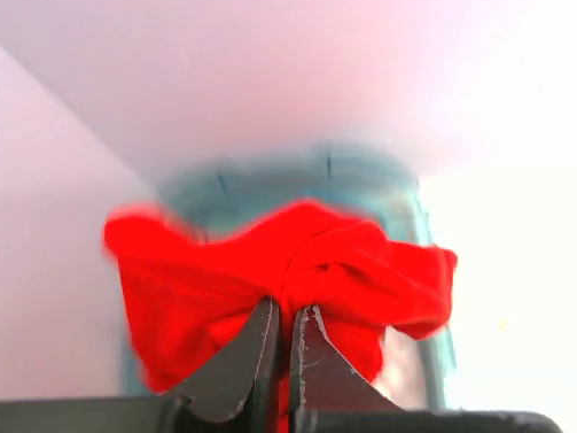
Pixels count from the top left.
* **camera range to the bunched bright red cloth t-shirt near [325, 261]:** 13 cm
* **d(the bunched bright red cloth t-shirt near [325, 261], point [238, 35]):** 19 cm
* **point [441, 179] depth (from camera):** 44 cm
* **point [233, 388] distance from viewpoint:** 8 cm
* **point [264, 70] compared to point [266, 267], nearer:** point [266, 267]
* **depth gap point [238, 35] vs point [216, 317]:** 14 cm
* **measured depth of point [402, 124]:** 36 cm
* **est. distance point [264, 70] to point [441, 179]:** 22 cm
